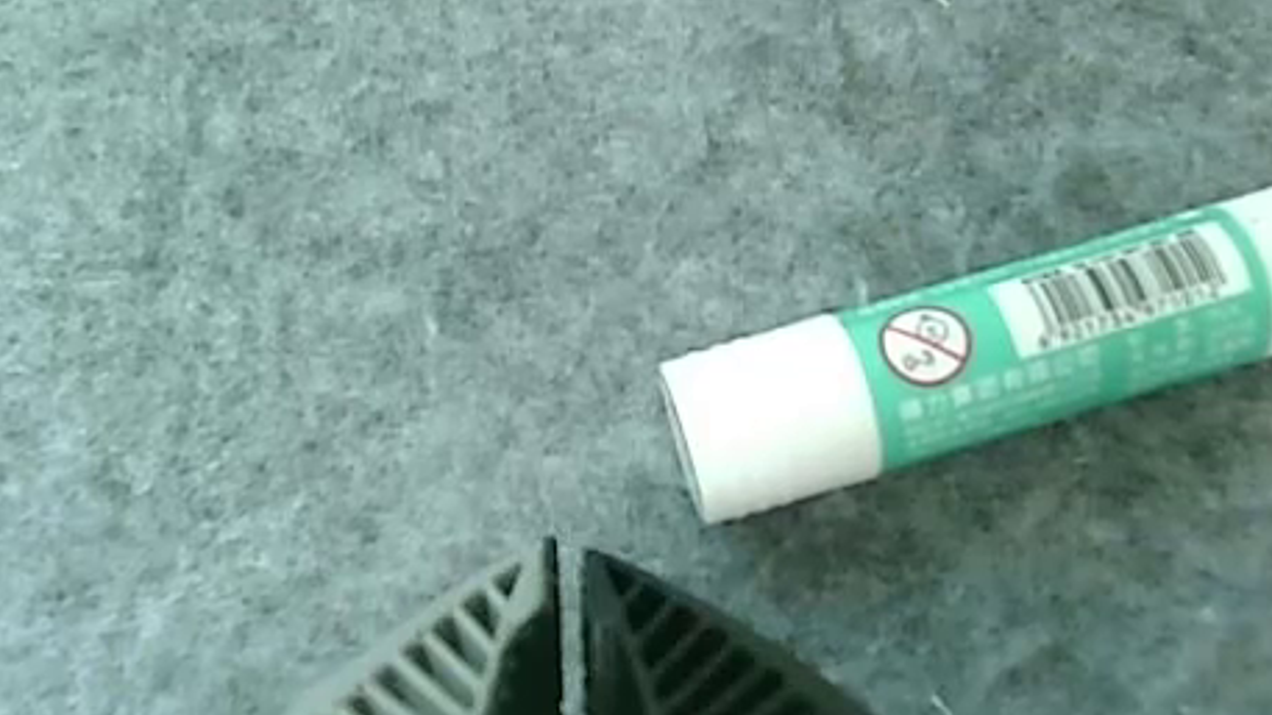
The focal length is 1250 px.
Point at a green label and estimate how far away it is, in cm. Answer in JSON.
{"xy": [1003, 351], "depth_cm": 13.9}
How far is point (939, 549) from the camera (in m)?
0.153
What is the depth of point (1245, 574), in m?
0.152
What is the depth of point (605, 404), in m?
0.157
